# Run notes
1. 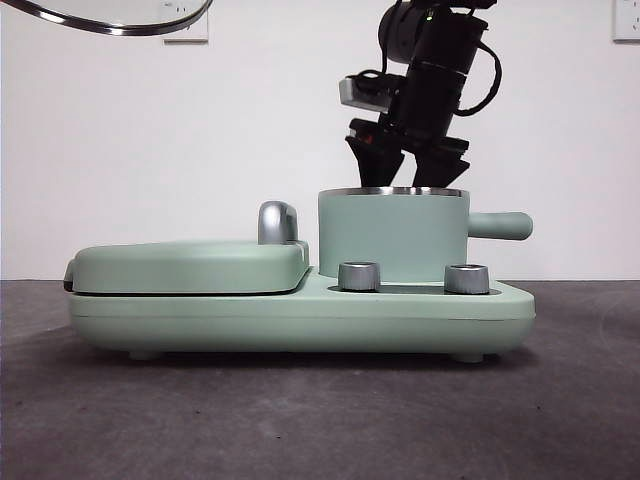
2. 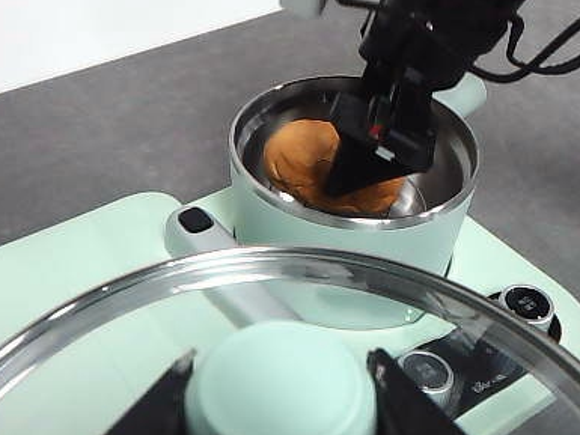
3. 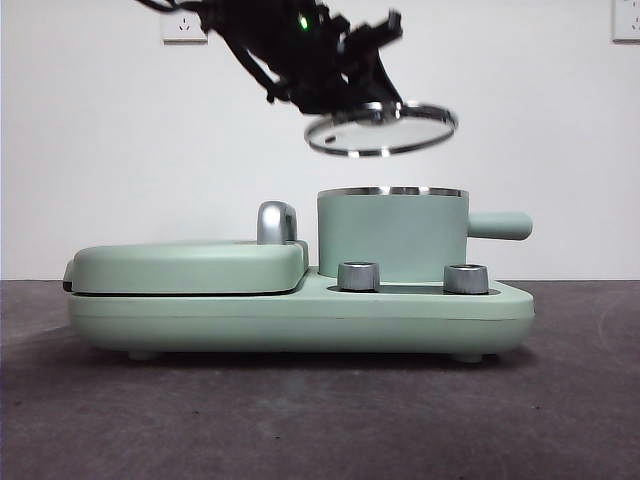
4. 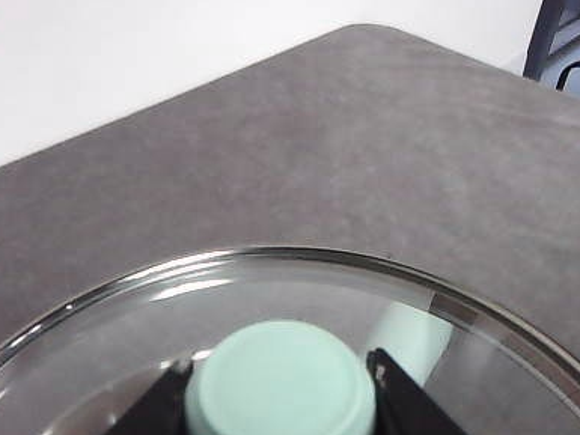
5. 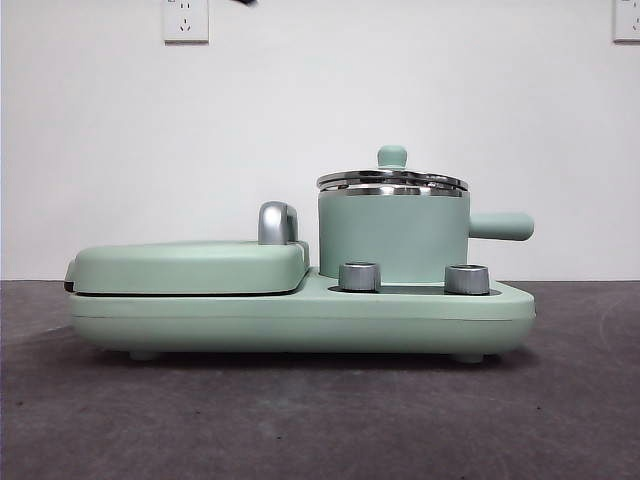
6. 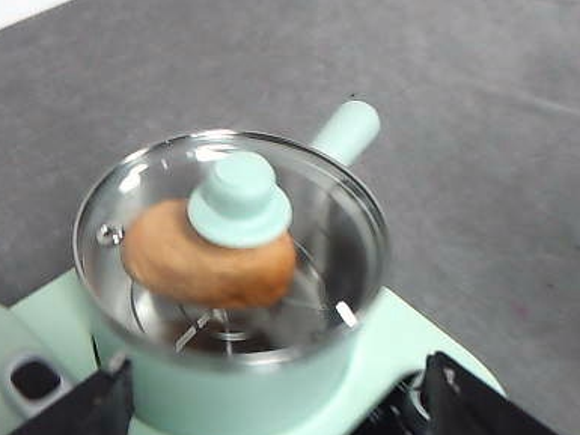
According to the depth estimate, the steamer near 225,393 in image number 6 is three hundred fourteen millimetres from the camera.
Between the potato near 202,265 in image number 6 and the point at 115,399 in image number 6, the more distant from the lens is the potato near 202,265 in image number 6.
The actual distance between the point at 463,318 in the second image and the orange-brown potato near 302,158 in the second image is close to two hundred eighty-five millimetres.
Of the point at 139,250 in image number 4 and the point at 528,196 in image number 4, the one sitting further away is the point at 528,196 in image number 4.
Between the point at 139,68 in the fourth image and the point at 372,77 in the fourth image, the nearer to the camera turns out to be the point at 139,68 in the fourth image.
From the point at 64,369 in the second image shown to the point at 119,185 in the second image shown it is two hundred sixty-nine millimetres.
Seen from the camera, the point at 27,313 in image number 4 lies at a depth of four hundred thirty-three millimetres.
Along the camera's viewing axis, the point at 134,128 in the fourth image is six hundred eighteen millimetres out.
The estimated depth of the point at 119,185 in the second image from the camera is six hundred seven millimetres.
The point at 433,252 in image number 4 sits five hundred seventeen millimetres from the camera.
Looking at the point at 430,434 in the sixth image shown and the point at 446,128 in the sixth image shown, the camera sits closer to the point at 430,434 in the sixth image shown.
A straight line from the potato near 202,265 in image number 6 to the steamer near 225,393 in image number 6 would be sixty-two millimetres long.
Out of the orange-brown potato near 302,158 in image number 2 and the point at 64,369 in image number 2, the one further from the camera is the orange-brown potato near 302,158 in image number 2.
